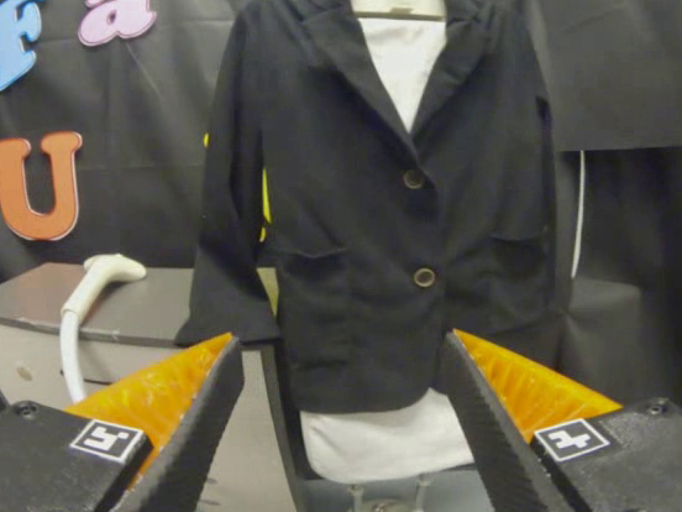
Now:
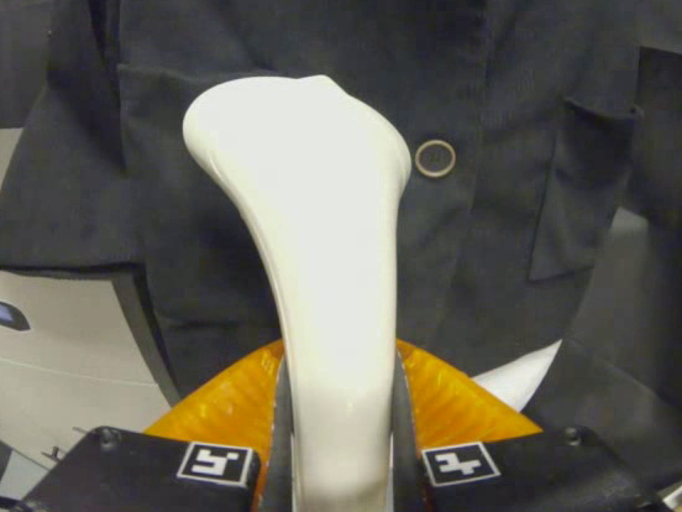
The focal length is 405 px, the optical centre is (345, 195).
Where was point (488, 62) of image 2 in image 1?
[444, 225]
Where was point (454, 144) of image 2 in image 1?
[432, 269]
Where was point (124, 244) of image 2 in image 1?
[269, 329]
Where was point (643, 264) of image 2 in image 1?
[641, 323]
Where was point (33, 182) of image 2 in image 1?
[207, 301]
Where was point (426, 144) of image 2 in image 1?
[419, 271]
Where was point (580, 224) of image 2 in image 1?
[517, 299]
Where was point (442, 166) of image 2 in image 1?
[428, 280]
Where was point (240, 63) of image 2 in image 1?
[329, 245]
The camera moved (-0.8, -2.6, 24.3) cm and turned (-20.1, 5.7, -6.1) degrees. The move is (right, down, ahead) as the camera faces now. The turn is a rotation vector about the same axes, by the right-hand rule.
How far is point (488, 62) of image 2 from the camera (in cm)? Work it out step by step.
In image 1: (444, 225)
Lens distortion: too large to triangulate
Depth by eye ~ 20.1 cm
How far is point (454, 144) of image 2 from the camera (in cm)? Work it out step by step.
In image 1: (432, 269)
Lens distortion: too large to triangulate
Depth by eye ~ 20.7 cm
